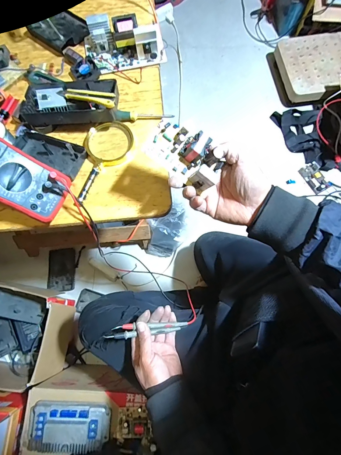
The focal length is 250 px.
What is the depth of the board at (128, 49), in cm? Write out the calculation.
Edge pixels: (84, 44), (164, 44)
Physical size ≈ 16.6 cm
Size in pixels = 164 - 84 = 80 px
Distance = focal length · physical size / size in pixels = 250 · 16.6 / 80 = 51.9 cm
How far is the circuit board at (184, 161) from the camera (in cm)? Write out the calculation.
Edge pixels: (160, 120), (208, 188)
Physical size ≈ 11.6 cm
Size in pixels = √((208 - 160)² + (188 - 120)²) = 83 px
Distance = focal length · physical size / size in pixels = 250 · 11.6 / 83 = 34.9 cm
